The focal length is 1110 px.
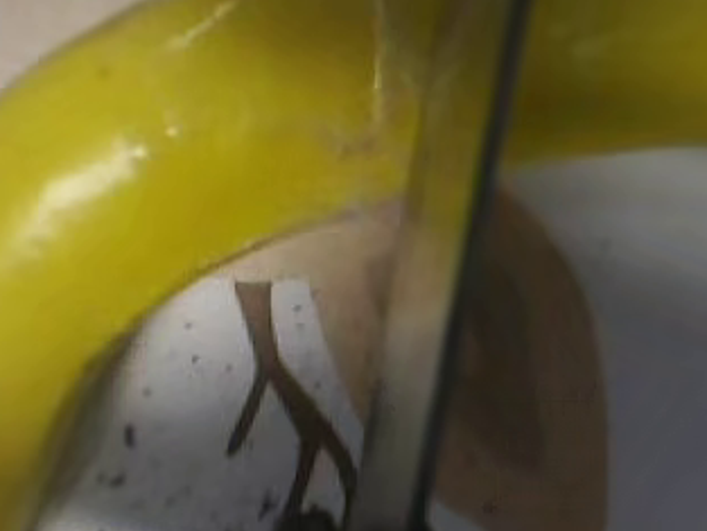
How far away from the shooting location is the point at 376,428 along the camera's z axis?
154 mm

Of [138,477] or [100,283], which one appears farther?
[138,477]

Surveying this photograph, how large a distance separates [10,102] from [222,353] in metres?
0.05

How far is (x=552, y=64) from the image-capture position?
0.421 feet

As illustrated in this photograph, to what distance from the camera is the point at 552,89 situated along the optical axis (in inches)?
5.08

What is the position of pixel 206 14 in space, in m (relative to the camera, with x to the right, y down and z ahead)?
(-0.016, -0.028, 0.125)

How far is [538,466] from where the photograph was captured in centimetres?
15.9

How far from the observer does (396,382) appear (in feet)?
0.49

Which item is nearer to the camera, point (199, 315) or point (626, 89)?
point (626, 89)

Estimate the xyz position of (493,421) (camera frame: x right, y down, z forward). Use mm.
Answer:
(20, 22, 158)

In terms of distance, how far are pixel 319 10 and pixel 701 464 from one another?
85mm

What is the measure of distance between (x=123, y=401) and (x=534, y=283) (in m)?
0.06

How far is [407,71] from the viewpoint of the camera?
128 millimetres

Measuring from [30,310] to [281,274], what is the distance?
0.04 metres

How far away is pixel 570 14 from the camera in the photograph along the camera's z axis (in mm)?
127

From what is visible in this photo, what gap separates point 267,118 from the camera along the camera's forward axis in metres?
0.13

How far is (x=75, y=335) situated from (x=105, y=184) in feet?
0.06

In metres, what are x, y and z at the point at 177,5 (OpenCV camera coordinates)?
(-0.020, -0.029, 0.126)

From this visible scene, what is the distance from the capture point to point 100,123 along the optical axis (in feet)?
0.41

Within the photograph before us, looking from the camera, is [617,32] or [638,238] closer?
[617,32]

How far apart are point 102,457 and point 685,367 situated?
8.4cm
